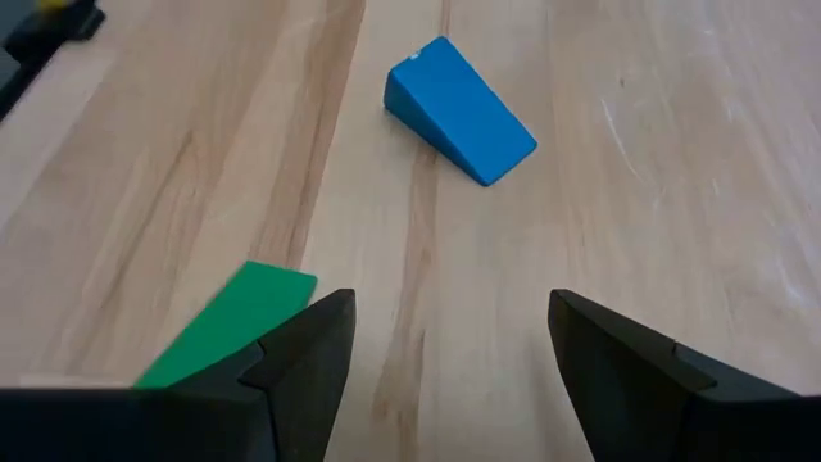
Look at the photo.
- If you trim the photo inward from its right edge, which gets cut off first, the green block located at (266, 294) or the blue block located at (440, 98)?
A. the blue block
B. the green block
- A
- If someone at the camera is told to take the rightmost of the two, which do they pick, the blue block located at (440, 98) or the green block located at (266, 294)?
A. the blue block
B. the green block
- A
